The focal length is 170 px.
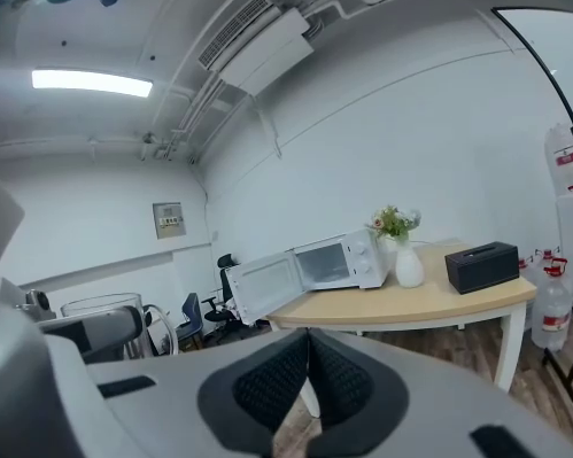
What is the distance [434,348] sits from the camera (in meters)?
0.837

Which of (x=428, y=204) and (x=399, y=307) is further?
(x=428, y=204)

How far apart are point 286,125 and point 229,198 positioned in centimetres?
137.5

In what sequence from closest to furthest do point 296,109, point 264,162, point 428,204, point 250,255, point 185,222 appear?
point 428,204 < point 296,109 < point 264,162 < point 250,255 < point 185,222

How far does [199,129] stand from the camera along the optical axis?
2524 millimetres

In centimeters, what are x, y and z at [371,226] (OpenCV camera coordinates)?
(32.1, -1.2, 60.9)

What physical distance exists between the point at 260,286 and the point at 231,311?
1759mm

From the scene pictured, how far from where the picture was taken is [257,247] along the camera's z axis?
2352 mm

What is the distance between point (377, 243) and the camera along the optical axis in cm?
67.1

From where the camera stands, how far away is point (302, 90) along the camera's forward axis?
67.64 inches

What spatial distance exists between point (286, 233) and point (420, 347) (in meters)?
1.728

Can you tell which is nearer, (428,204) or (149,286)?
(428,204)

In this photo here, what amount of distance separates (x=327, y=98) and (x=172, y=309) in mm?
3417

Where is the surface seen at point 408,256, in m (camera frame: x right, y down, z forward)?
(0.437, 0.094, 0.529)

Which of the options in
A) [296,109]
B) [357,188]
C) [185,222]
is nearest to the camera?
[357,188]

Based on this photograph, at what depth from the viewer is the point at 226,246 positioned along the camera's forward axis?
282.4 centimetres

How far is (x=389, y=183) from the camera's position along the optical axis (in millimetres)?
1276

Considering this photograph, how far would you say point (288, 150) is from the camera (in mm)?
1905

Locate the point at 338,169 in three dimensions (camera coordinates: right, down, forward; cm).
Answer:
(47.7, -57.1, 155.7)

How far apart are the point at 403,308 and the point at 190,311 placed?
90.82 inches

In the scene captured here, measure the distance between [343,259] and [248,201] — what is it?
1854 mm

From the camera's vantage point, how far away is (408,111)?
43.15 inches
